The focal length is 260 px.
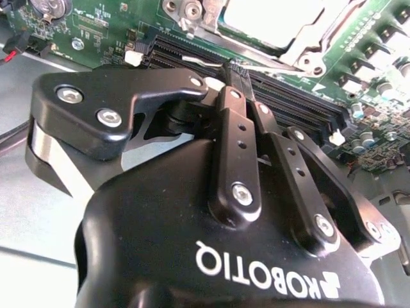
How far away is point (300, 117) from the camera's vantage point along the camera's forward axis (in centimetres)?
18.1

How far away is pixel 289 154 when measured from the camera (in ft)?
0.295

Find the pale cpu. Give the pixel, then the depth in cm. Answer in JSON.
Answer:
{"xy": [269, 19], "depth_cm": 12.8}

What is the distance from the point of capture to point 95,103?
71 mm

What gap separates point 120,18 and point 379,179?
0.236 m

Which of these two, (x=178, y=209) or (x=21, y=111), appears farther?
(x=21, y=111)

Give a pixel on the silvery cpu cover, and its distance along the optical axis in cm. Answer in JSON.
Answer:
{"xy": [301, 52], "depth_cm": 14.1}

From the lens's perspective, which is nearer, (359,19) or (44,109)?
(44,109)

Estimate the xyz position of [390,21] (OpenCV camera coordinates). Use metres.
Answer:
(0.095, -0.067, 0.128)

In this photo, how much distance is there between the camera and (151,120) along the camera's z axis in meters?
0.105

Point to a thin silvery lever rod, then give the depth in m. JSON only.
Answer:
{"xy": [199, 61], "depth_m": 0.157}

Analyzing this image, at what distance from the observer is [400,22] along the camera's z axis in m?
0.126

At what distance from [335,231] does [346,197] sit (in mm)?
28

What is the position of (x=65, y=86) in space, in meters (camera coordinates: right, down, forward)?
(-0.039, -0.019, 0.071)

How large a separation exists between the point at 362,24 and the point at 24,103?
0.194m

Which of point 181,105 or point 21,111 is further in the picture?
point 21,111

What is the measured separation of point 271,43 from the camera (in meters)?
0.139

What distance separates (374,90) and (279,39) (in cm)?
7.4

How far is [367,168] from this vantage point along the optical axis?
0.218 m

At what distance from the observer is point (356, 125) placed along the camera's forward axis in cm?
17.8
